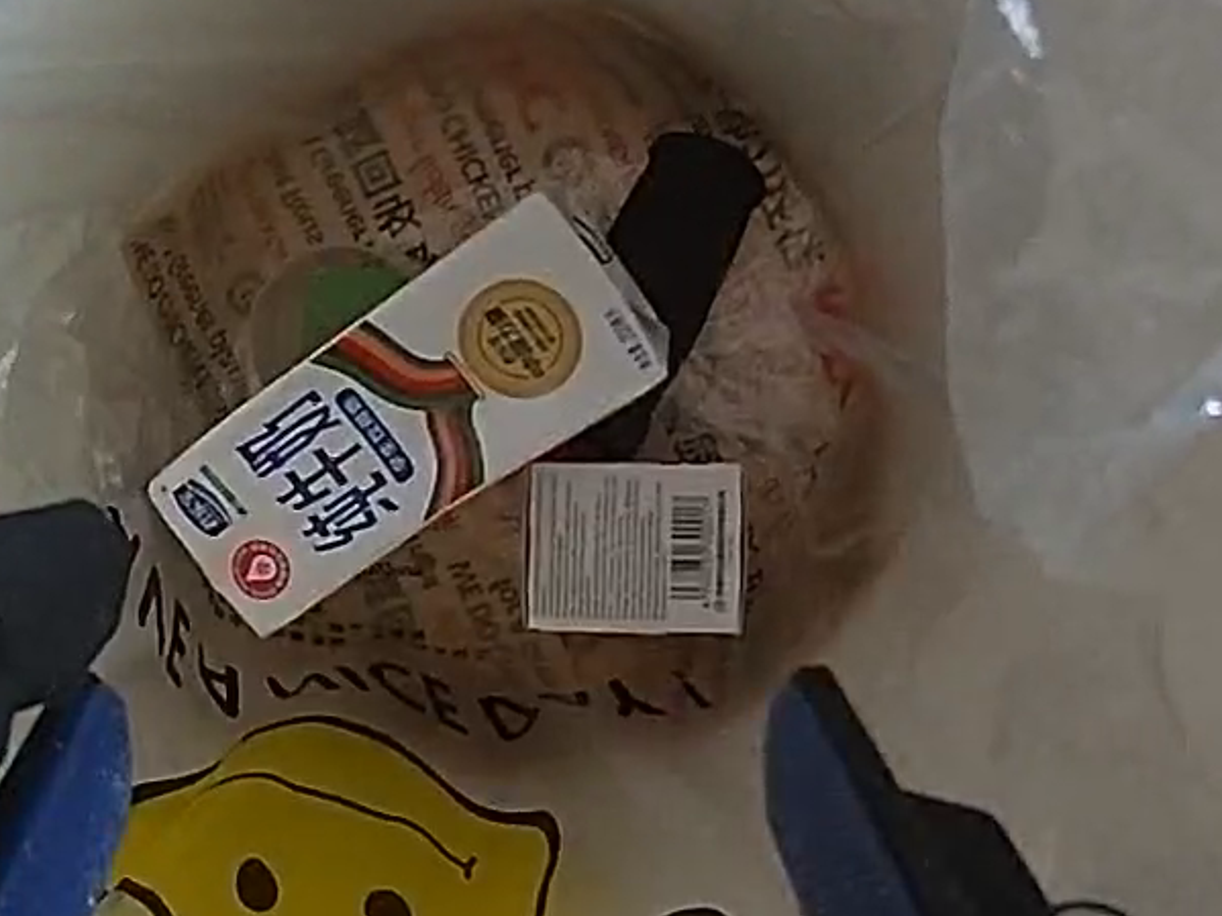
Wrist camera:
the carton, width
(a) 4.6 centimeters
(b) 2.5 centimeters
=> a
Say the depth of the smiley sticker.
(a) 97.8 centimeters
(b) 11.8 centimeters
(c) 48.3 centimeters
(d) 23.9 centimeters
=> d
In three-dimensional space, how far apart are the carton located at (394, 411) and the smiley sticker located at (343, 892)?
(a) 81.0 centimeters
(b) 20.9 centimeters
(c) 41.2 centimeters
(d) 10.6 centimeters
=> d
